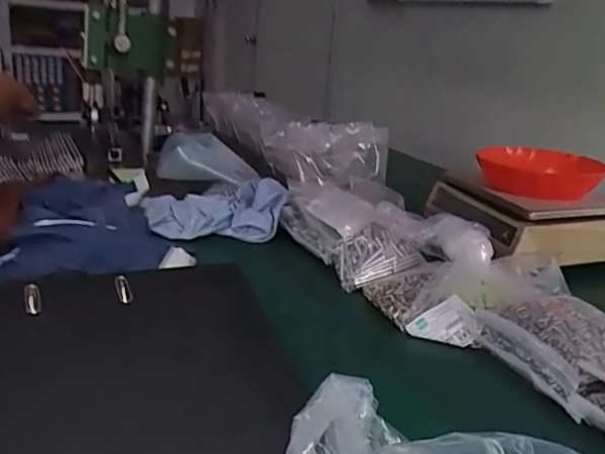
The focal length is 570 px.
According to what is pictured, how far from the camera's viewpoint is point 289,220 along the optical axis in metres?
0.986

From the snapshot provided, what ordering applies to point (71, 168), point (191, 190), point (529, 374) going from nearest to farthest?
point (529, 374), point (191, 190), point (71, 168)

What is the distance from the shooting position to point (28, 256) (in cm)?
79.1

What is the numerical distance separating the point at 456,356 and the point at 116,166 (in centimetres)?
95.5

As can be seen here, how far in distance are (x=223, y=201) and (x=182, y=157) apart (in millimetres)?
118

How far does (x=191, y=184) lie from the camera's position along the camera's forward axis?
1136 mm

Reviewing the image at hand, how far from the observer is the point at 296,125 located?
3.879ft

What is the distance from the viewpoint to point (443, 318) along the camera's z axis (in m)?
0.677

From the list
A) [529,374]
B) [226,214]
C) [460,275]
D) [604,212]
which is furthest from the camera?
[226,214]

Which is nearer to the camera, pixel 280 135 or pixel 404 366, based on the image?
pixel 404 366

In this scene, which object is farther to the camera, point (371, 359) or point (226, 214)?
point (226, 214)

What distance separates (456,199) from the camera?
1.000 meters

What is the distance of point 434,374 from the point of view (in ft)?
2.150

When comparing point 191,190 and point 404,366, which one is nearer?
point 404,366

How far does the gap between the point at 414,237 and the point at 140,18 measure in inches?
42.94

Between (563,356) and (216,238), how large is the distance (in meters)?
0.593

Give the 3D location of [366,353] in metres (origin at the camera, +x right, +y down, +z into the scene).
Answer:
(0.080, 0.158, 0.705)

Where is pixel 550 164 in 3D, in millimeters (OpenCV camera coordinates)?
(469, -118, 1045)

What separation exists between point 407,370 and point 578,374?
7.64 inches

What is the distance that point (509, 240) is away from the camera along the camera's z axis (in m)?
0.854

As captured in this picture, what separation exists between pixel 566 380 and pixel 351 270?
342 millimetres

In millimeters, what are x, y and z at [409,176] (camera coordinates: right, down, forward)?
(283, -134, 1479)

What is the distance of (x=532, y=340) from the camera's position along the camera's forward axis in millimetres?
596
